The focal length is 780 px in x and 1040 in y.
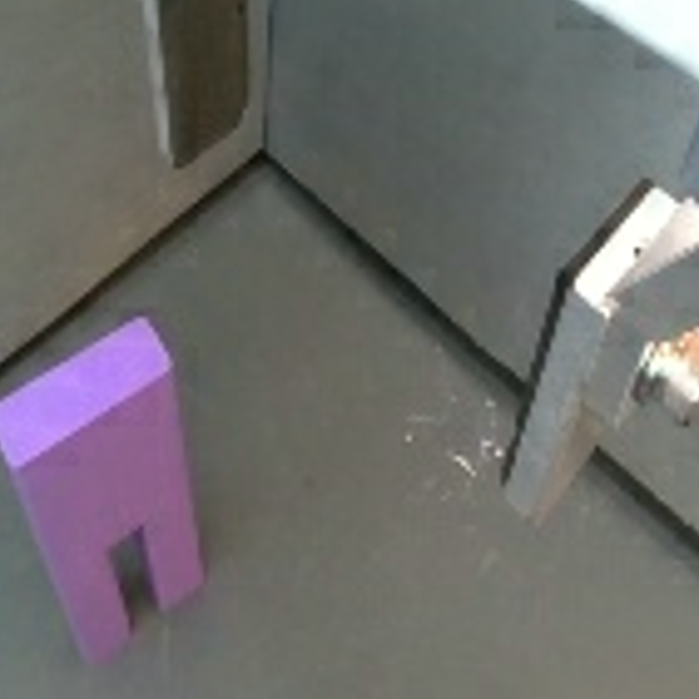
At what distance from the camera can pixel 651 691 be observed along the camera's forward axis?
0.295m

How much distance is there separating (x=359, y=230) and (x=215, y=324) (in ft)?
0.276

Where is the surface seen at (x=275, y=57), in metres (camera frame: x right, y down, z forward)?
(-0.042, -0.120, 0.436)

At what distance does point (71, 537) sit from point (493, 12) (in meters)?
0.263

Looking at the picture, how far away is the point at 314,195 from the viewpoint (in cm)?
42.8

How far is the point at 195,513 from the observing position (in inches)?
12.74

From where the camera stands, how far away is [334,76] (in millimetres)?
418

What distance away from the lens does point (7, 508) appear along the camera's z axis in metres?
0.320

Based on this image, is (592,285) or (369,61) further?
(369,61)

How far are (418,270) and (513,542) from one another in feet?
0.379

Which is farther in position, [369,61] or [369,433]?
[369,61]

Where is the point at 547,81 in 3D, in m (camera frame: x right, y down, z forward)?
(0.089, -0.090, 0.363)

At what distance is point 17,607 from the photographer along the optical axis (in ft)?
0.974

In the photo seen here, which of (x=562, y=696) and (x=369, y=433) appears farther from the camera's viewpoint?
(x=369, y=433)

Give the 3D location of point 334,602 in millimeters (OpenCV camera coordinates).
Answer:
(-6, 76, 306)

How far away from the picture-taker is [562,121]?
1.177ft

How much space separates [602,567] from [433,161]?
0.164m

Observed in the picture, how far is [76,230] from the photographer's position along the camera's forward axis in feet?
1.215

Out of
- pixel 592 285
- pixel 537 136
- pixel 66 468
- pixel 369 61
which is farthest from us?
pixel 369 61

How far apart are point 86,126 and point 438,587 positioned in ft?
0.758

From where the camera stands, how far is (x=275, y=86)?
1.426 ft

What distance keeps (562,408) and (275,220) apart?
12.24 inches

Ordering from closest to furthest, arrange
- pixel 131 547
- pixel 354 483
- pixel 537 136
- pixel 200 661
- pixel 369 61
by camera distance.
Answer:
1. pixel 200 661
2. pixel 131 547
3. pixel 354 483
4. pixel 537 136
5. pixel 369 61
